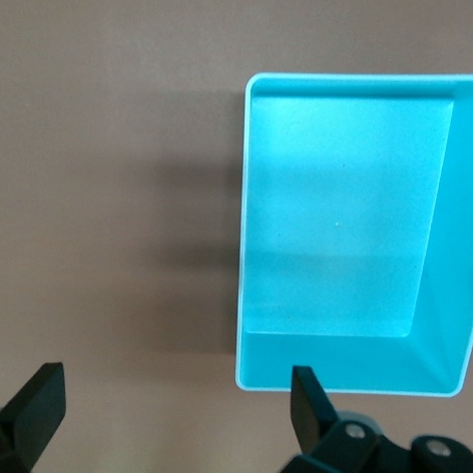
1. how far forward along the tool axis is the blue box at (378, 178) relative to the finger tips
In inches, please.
11.5 in.
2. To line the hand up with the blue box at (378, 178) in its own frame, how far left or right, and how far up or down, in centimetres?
Right 21.2 cm and up 9.2 cm.
